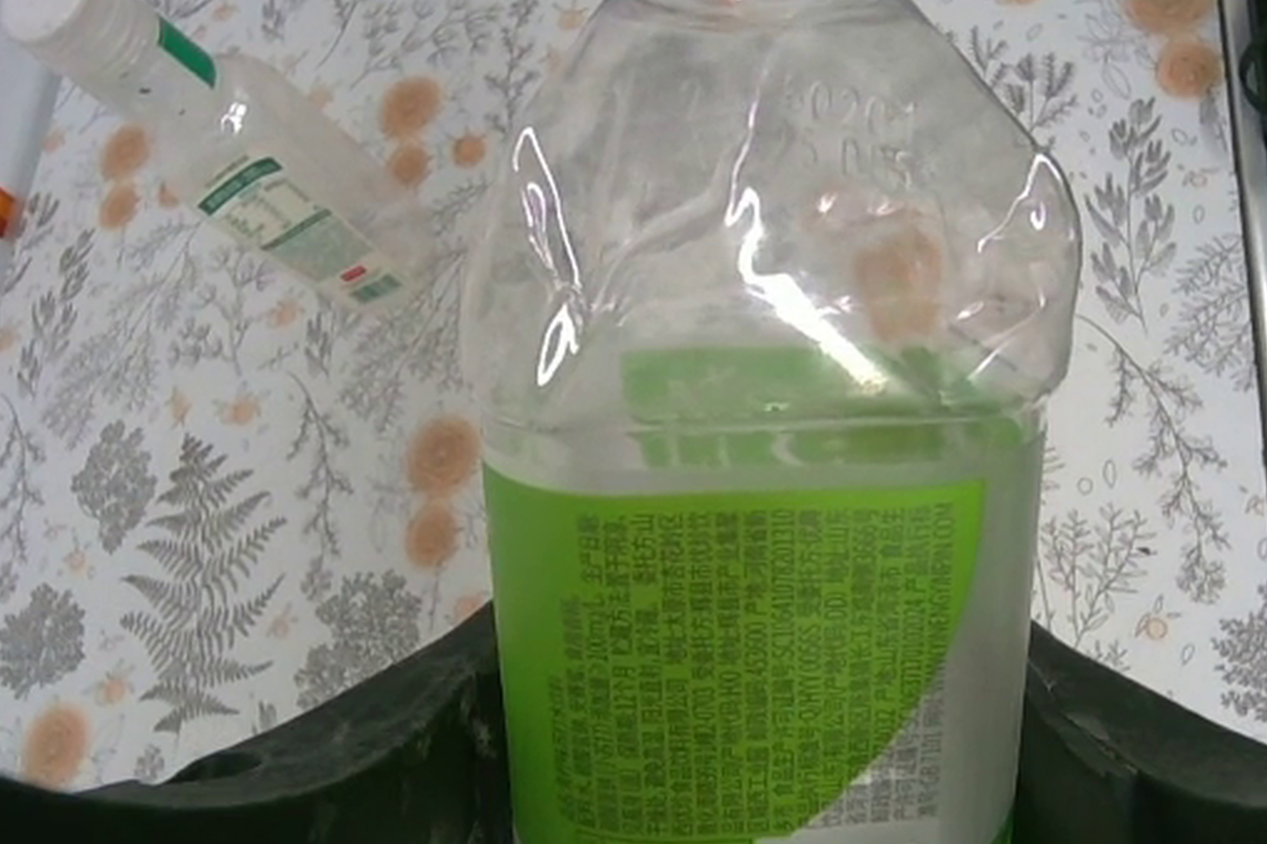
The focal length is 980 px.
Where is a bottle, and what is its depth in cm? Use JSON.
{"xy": [245, 150], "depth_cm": 40.3}
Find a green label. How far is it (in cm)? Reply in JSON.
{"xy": [715, 653], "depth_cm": 8.0}
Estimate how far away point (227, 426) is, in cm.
52.4
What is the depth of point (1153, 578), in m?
0.384
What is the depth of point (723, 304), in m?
0.077
